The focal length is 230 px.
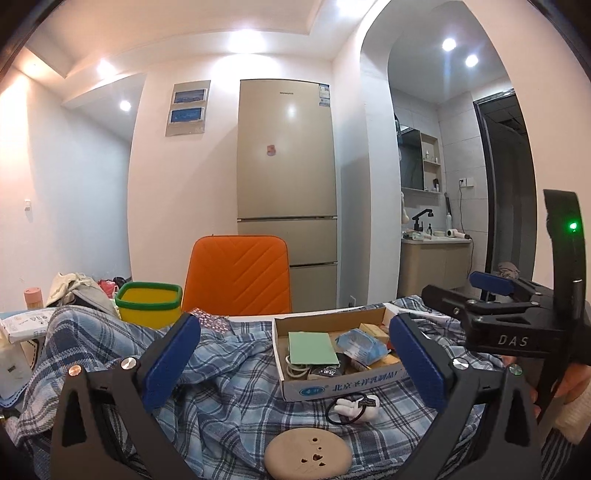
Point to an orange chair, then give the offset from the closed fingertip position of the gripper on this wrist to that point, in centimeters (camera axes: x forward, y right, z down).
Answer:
(239, 273), offset (58.3, -17.8, 4.2)

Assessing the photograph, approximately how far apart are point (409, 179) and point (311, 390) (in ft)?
6.586

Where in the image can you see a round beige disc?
(308, 455)

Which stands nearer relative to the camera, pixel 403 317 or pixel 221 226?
pixel 403 317

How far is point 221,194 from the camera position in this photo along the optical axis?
61.14 inches

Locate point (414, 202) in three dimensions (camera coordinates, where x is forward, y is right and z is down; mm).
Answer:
(1867, 1102, -432)

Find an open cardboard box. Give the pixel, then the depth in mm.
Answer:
[332, 321], 430 mm

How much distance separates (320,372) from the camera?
0.905 ft

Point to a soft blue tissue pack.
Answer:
(360, 345)

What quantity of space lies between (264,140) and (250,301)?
0.816 metres

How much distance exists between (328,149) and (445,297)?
1.164 m

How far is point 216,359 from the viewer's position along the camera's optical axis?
0.283 metres

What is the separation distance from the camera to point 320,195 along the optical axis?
116.5 centimetres

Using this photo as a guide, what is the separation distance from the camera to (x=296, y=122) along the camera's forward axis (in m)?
1.090

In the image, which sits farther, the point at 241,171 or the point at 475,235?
the point at 475,235

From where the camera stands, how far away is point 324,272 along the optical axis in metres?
1.221

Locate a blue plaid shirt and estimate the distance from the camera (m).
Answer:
[229, 369], 0.278 m

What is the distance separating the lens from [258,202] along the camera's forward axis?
1.108 metres

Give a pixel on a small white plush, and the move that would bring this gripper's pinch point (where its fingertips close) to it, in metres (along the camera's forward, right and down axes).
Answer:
(354, 406), offset (0.080, 0.068, 0.148)

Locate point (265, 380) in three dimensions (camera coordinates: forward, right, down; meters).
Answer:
(0.284, -0.042, 0.187)

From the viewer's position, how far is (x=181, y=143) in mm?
1433

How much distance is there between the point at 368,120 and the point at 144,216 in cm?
174.0

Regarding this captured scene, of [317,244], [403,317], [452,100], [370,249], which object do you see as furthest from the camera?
[452,100]
